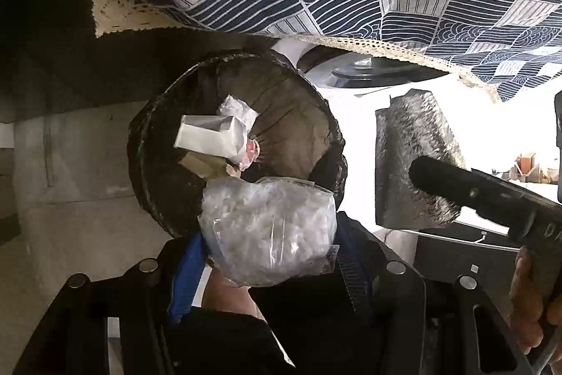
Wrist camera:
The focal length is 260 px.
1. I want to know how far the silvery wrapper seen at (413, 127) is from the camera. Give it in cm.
The camera is 13.3 centimetres from the silvery wrapper seen at (413, 127).
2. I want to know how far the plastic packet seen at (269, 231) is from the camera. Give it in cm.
The camera is 8.7 centimetres from the plastic packet seen at (269, 231).
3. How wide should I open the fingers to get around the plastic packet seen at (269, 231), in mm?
My estimate is 50 millimetres.
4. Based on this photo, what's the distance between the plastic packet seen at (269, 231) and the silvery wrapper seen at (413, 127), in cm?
About 10.2 centimetres.
